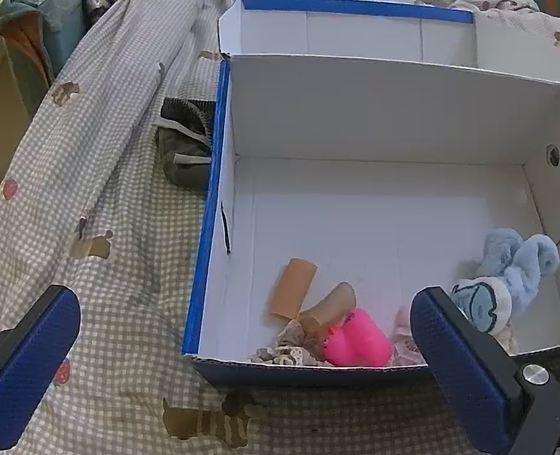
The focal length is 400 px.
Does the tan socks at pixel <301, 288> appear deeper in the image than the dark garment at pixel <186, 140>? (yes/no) no
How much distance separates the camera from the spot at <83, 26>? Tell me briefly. Its depth is about 52.7 cm.
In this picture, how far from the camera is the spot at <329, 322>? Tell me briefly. Roughly 28.2 cm from the viewpoint.
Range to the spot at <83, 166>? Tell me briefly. I'd estimate 39.6 cm.
